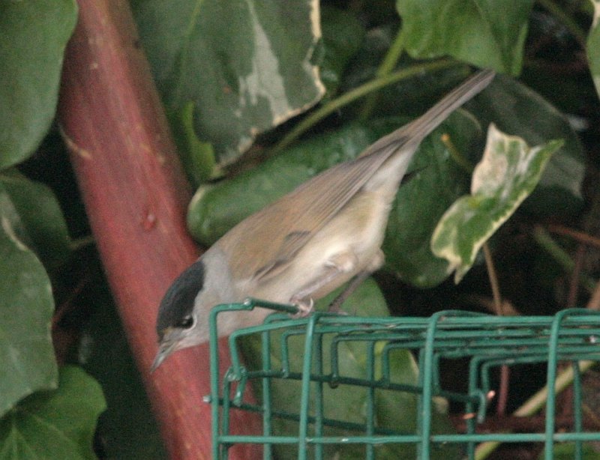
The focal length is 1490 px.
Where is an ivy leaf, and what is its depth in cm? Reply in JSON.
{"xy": [490, 198], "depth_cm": 44.0}
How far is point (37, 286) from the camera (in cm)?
44.0
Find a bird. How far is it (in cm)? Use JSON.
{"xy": [301, 237], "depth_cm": 45.7}
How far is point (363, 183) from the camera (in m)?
0.448
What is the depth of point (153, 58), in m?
0.482
